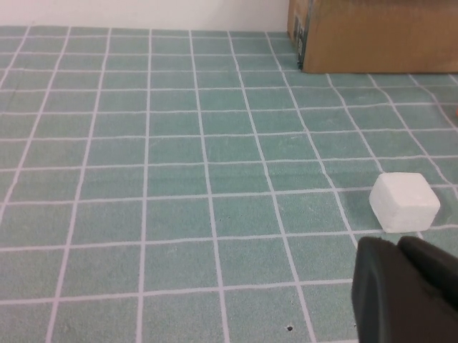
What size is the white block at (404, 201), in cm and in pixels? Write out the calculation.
Actual size ≈ 4.3 cm
Edges: (403, 172), (406, 232)
Apparent size = √((406 − 403)² + (232 − 172)²) = 60 px
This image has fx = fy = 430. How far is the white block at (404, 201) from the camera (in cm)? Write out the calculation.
Depth = focal length × actual size / apparent size = 430 × 4.3 / 60 = 30.8 cm
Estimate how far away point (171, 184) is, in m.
0.333
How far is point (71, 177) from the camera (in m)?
0.335
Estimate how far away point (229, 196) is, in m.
0.324
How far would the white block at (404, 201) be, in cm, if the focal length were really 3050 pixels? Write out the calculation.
Depth = focal length × actual size / apparent size = 3050 × 4.3 / 60 = 218.6 cm
